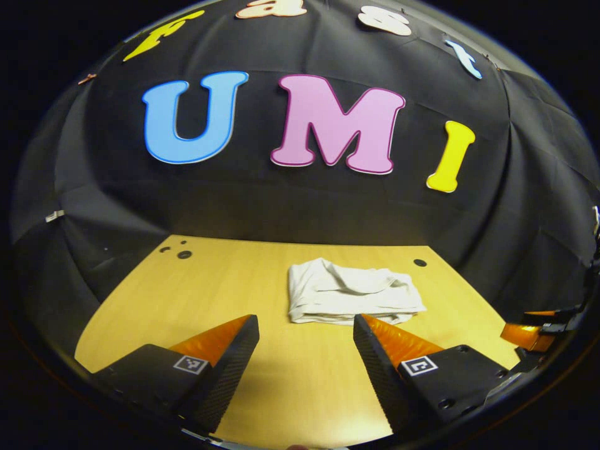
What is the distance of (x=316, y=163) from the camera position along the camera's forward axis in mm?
529

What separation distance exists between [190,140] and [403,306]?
0.750 m

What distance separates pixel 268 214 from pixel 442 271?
27.21 inches

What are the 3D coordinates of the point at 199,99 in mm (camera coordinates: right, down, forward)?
(-273, -382, 385)

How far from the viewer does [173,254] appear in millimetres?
606

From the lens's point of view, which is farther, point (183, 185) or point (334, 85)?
point (183, 185)

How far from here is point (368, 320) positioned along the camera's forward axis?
0.133 m

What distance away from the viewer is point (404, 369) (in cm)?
6.1

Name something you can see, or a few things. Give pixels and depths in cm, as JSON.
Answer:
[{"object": "counter", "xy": [183, 300], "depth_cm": 41.2}, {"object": "trousers", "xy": [349, 292], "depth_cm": 44.9}]

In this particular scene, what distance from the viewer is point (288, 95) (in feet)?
1.346

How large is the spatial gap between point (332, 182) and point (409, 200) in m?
0.290

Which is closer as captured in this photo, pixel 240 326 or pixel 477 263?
pixel 240 326

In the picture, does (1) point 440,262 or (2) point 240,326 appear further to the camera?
(1) point 440,262

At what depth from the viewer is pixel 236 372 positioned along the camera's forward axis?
0.084 meters

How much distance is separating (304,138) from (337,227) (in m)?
0.355

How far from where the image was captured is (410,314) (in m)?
0.409

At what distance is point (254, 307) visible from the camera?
0.433 metres

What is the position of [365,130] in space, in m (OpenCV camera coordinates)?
(0.175, -0.293, 0.470)
